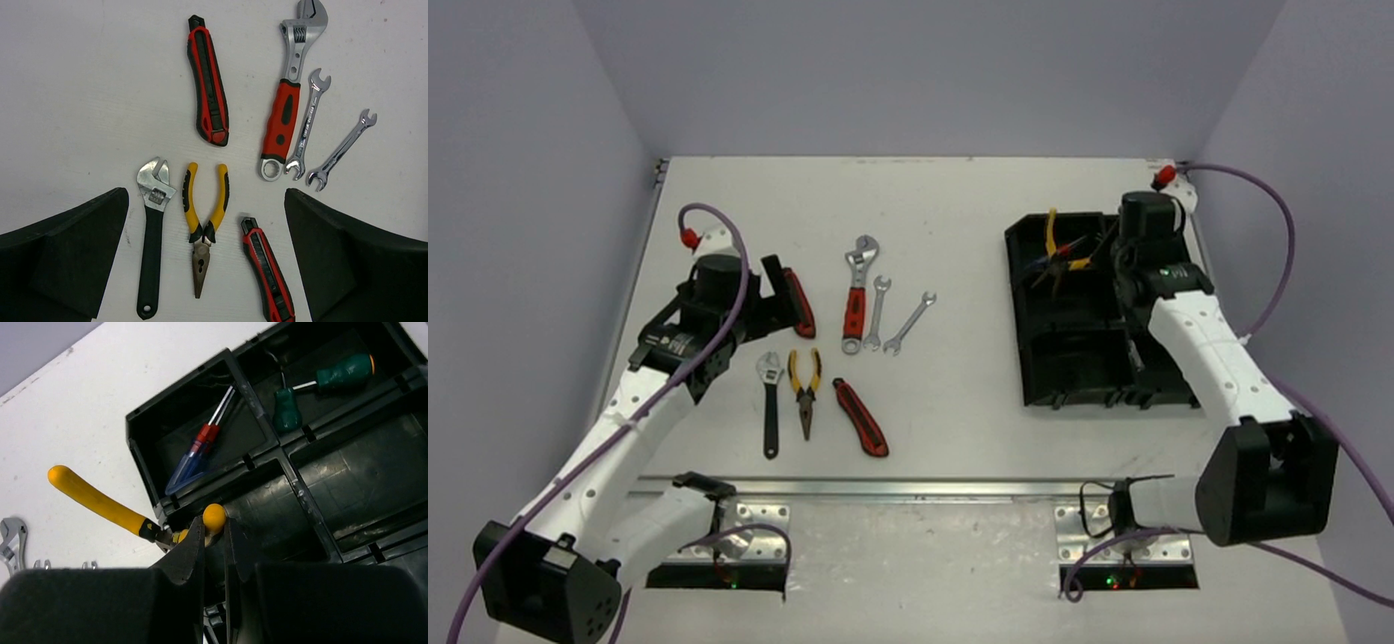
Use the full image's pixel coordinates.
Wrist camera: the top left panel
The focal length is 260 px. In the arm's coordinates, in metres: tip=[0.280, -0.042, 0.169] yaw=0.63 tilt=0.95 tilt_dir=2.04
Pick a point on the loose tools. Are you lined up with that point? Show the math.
Loose tools: at (207, 87)
Going straight down, the gripper lands at: (180, 184)
Offset right in the image ~ 0.030 m
Offset up in the image ~ 0.116 m
Image right, in the arm's axes = (cos(yaw), sin(yaw)) = (cos(0.63), sin(0.63)) = (0.808, 0.589)
Image up, in the arm's axes = (-sin(yaw), cos(yaw)) = (-0.589, 0.808)
Move = offset right * image right + offset up * image up = 0.030 * (0.808, 0.589) + 0.116 * (-0.589, 0.808) = (-0.044, 0.111) m
New position = tip + move = (0.280, -0.042) + (-0.044, 0.111) = (0.236, 0.069) m
Distance to move = sqrt((-0.044)**2 + 0.111**2) = 0.119 m
Lined up (within 0.02 m)? 0.119 >= 0.02, so no
